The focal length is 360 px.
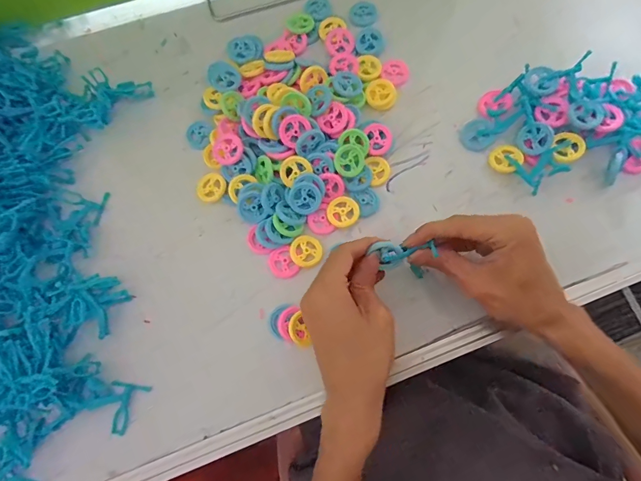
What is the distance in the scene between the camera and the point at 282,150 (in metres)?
0.338

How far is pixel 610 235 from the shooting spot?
0.332 meters

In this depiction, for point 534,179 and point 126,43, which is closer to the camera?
point 534,179

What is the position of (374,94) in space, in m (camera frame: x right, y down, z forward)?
(0.054, -0.145, 0.363)

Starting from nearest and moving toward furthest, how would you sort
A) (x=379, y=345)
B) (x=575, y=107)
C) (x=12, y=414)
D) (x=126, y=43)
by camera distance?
(x=379, y=345) < (x=12, y=414) < (x=575, y=107) < (x=126, y=43)

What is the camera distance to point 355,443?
247 millimetres

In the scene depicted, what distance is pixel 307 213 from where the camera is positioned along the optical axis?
1.101 feet

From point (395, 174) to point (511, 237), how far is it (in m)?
0.129

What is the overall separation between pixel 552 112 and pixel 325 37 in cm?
23.6

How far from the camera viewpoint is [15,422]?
297 mm

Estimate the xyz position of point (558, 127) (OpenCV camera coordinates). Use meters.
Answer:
(0.222, -0.105, 0.340)

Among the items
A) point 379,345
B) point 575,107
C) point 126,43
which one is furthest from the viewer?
point 126,43

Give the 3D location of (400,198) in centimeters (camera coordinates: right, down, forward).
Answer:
(7.8, -4.0, 35.1)

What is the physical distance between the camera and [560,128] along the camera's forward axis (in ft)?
1.112

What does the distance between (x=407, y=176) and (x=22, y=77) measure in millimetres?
384

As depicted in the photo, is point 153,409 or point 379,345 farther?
point 153,409

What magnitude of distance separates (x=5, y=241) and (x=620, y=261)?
53.7 centimetres

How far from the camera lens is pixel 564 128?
337 millimetres

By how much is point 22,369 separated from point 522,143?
1.543 feet

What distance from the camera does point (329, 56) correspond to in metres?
0.381

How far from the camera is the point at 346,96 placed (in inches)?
13.92

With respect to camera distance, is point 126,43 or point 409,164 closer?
point 409,164

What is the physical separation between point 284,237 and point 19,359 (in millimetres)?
233
